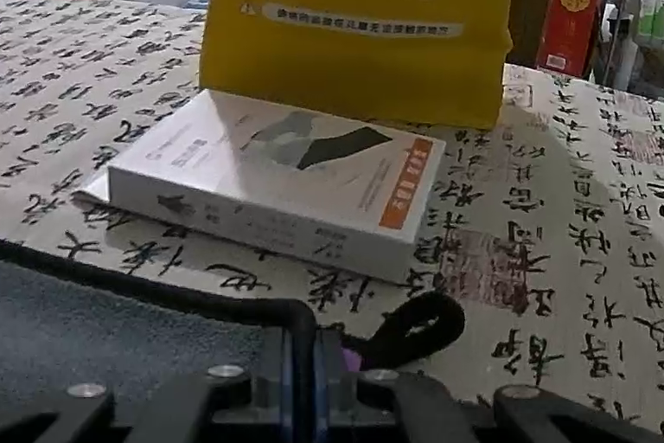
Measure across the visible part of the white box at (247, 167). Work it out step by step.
Real span ≈ 13.0 cm
Edge pixels: (137, 140), (424, 212)
Apparent span = √((424 - 137)² + (212 - 140)²) = 296 px
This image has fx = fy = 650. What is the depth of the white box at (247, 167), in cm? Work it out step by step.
Depth = focal length × real span / apparent span = 650 × 13.0 / 296 = 28.5 cm
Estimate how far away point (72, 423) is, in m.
0.076
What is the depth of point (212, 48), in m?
0.363
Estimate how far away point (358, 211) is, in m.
0.250
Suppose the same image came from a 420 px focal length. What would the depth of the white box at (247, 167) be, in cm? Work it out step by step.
Depth = focal length × real span / apparent span = 420 × 13.0 / 296 = 18.4 cm
